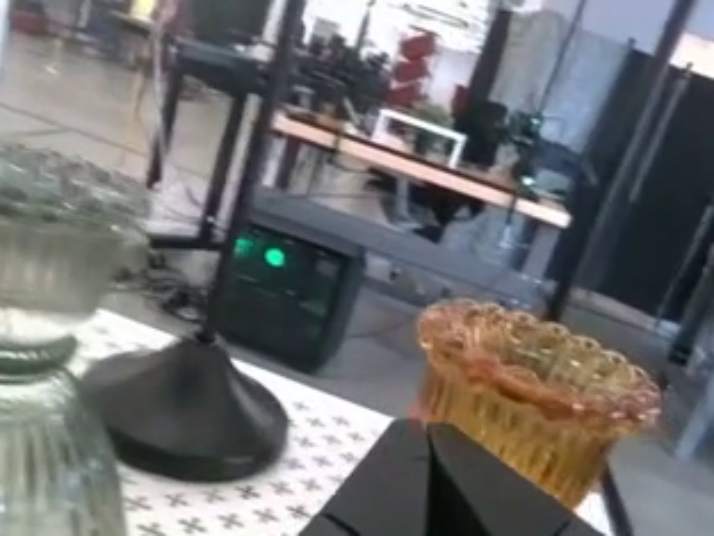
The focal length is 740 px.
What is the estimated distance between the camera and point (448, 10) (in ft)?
12.145

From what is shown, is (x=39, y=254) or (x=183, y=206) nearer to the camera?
(x=39, y=254)

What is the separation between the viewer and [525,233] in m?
3.011

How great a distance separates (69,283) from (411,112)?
3.086 m

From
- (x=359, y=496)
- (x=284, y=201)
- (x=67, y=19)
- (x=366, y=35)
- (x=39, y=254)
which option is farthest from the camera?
(x=67, y=19)

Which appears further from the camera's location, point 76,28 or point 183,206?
point 76,28

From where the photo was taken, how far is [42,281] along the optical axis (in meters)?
0.121

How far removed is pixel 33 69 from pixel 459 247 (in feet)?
8.607

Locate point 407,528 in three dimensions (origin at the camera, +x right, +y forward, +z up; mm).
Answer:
(5, 70, -25)

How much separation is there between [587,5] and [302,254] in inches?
68.43

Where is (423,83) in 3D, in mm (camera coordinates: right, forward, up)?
(314, 3609, 866)

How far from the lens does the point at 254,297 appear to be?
9.132ft

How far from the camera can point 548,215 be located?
102.64 inches

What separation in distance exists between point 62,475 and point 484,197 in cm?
267.3

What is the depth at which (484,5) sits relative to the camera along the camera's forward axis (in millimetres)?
3666

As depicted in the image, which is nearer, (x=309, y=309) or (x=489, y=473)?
(x=489, y=473)

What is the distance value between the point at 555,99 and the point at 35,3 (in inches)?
111.20

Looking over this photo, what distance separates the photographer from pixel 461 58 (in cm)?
370.8

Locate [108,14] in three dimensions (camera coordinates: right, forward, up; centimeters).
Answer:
(-130.2, 401.1, 131.9)

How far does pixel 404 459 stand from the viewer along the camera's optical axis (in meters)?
0.089

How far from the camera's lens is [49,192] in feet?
0.402

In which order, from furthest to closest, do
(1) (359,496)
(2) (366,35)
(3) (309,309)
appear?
(2) (366,35), (3) (309,309), (1) (359,496)

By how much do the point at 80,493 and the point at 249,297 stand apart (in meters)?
2.677
